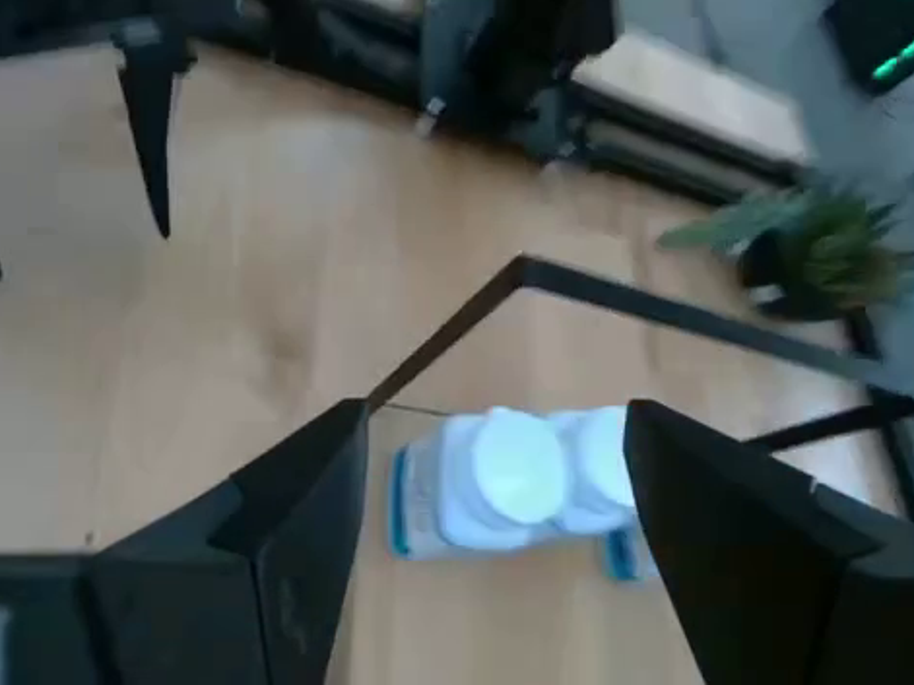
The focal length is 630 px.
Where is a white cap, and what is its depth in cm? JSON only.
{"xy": [519, 464], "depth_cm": 20.9}
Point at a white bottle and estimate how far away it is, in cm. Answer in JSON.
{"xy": [480, 474], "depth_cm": 20.3}
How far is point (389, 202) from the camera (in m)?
0.400
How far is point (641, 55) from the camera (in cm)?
55.7
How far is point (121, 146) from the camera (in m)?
0.336
